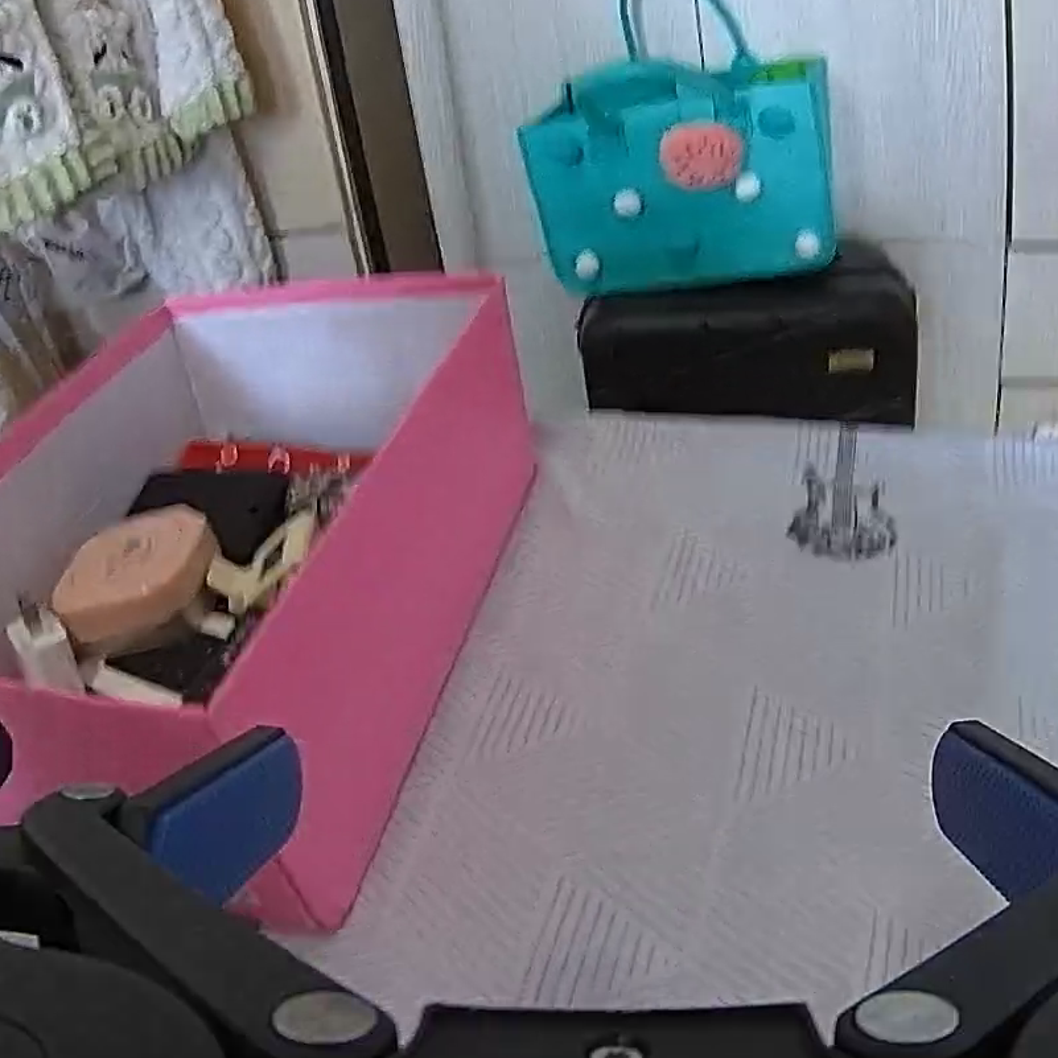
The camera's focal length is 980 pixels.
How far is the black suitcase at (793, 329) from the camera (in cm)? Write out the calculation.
True size: about 35.9 cm
Edges: (580, 319), (917, 335)
Size in the image = sqrt((917 - 580)^2 + (335 - 319)^2) = 337 px
Depth = focal length * true size / size in the image = 980 * 35.9 / 337 = 104.4 cm
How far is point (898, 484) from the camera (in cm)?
47.7
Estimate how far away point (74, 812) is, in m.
0.079
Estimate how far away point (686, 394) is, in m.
1.049
